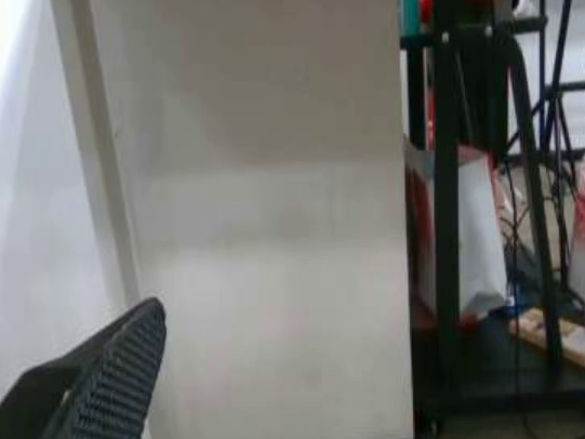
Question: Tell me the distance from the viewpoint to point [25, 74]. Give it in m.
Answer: 0.854 m.

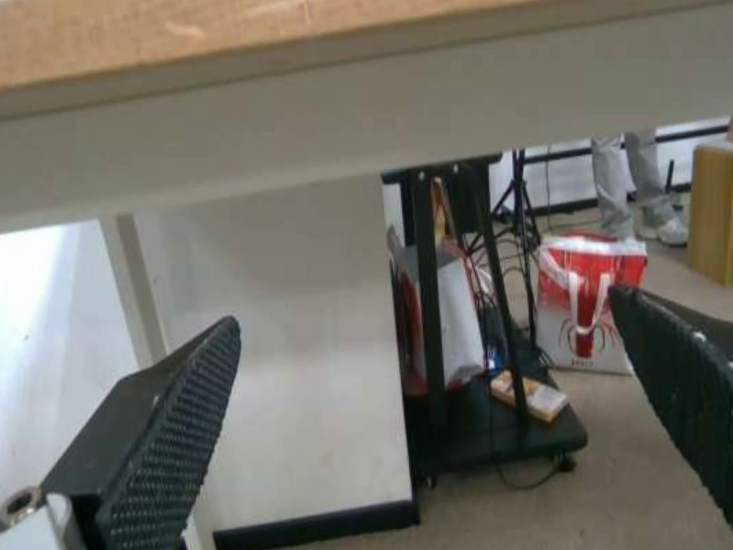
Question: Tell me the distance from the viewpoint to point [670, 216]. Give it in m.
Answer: 2.246 m.

